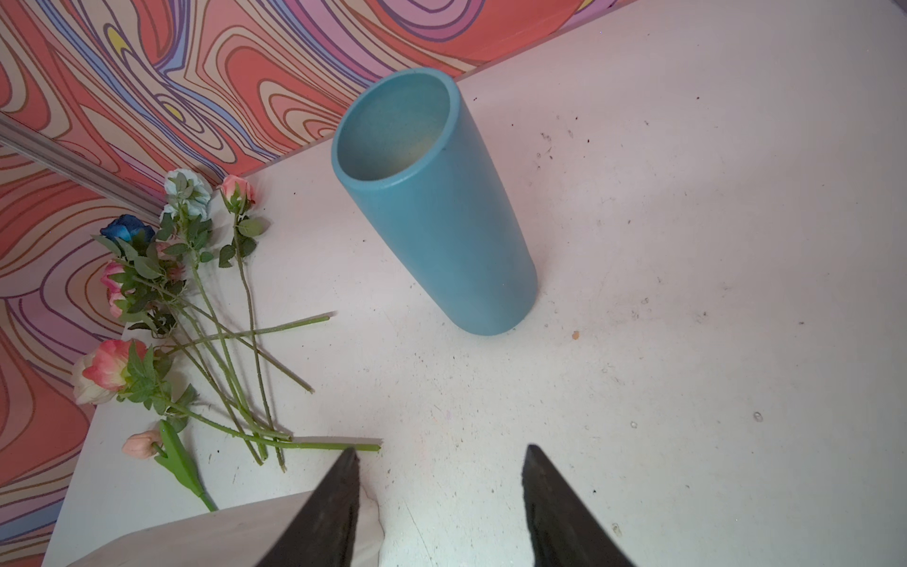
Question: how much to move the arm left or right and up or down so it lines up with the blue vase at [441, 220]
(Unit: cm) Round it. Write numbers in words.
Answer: Zero centimetres right; four centimetres up.

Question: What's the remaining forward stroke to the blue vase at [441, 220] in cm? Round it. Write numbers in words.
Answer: Ten centimetres.

